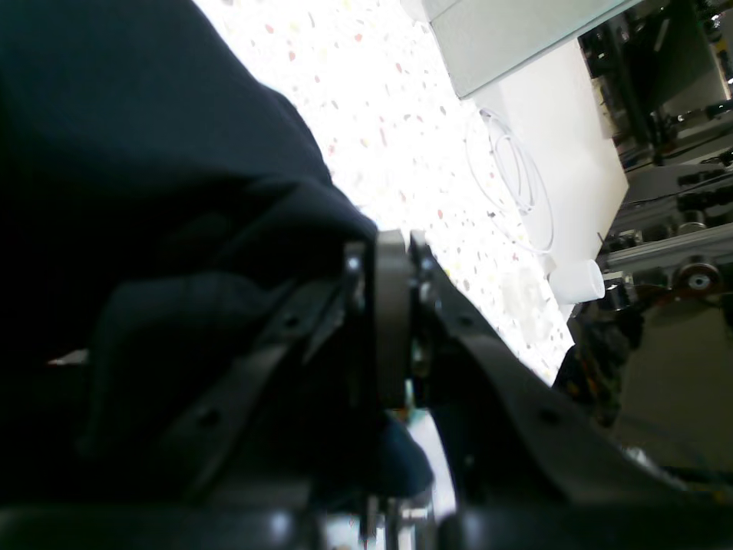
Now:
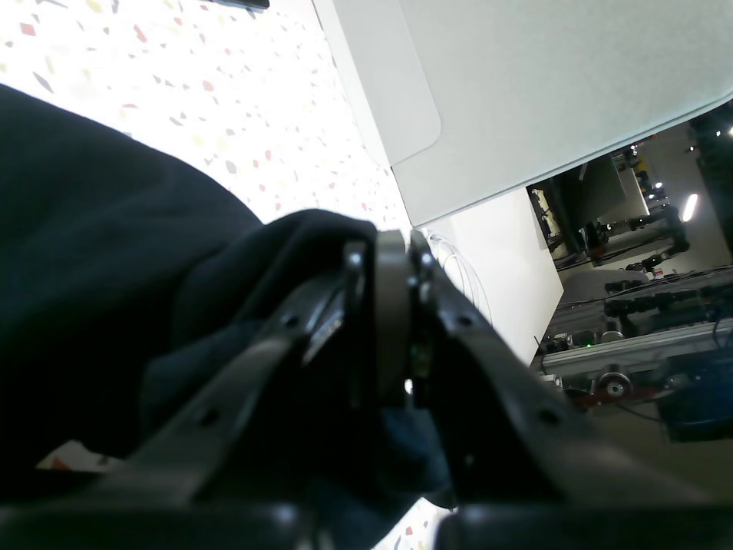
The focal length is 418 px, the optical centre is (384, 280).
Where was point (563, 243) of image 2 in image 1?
[631, 135]
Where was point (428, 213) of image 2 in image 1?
[474, 80]
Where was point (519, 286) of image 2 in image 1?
[580, 179]
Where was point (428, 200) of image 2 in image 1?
[477, 61]
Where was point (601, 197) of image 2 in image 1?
[677, 77]
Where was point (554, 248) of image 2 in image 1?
[620, 141]
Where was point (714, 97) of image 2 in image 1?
out of view
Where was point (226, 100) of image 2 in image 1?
out of view
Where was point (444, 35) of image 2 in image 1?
out of view
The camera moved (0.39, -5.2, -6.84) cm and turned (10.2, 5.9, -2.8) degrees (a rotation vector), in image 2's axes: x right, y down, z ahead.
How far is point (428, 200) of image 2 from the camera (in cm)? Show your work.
Same point in image 1: (477, 61)
Lens distortion: small
With the camera's turn undone = (477, 61) rotated by (-10.2, -5.9, 2.8) degrees = (436, 155)
Disparity in y = 155 - 200 = -45 px
Pixels from centre = 155 - 280 = -125 px
Depth = (focal length · move down - pixels from centre · move ahead) / disparity = (418 · (-5.2) - (-125) · (-6.84)) / (-45) = (-2173.6 - 855) / (-45) = -3028.6 / (-45) = 67.3 cm
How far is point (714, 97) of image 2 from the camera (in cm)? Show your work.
Same point in image 1: out of view, so can't triangulate
Depth ≈ 45.2 cm
